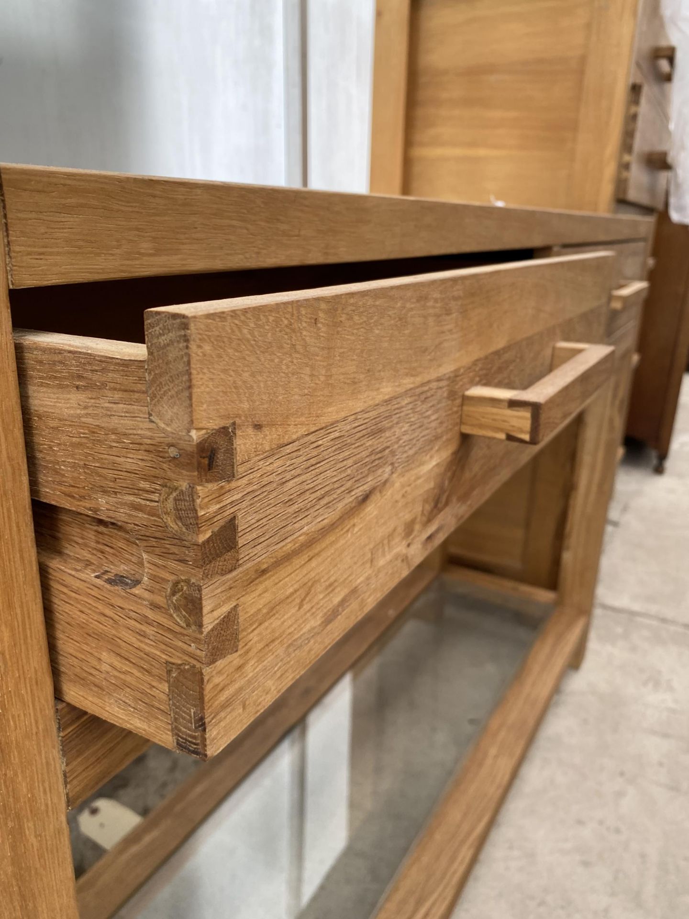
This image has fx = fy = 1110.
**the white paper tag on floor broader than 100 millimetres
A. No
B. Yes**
A

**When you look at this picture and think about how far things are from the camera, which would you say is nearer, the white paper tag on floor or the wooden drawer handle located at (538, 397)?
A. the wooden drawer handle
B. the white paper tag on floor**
A

